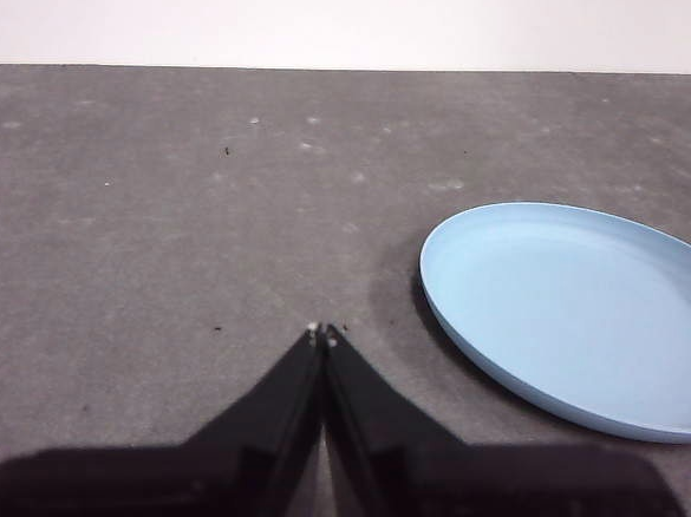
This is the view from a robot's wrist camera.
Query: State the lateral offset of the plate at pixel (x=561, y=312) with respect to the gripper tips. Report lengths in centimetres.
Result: right by 14.3
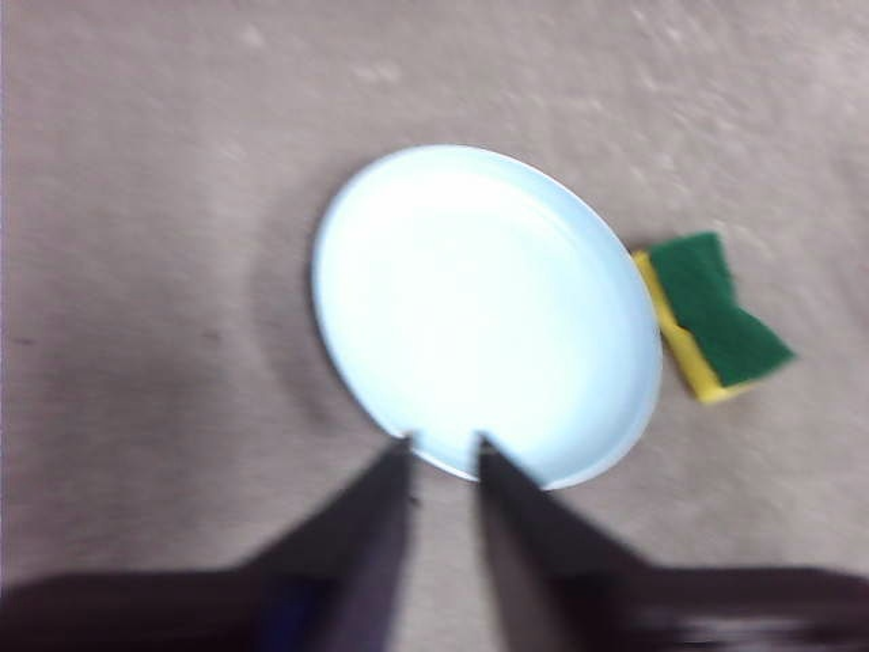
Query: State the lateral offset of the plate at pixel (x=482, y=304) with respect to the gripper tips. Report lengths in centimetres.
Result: right by 2.1
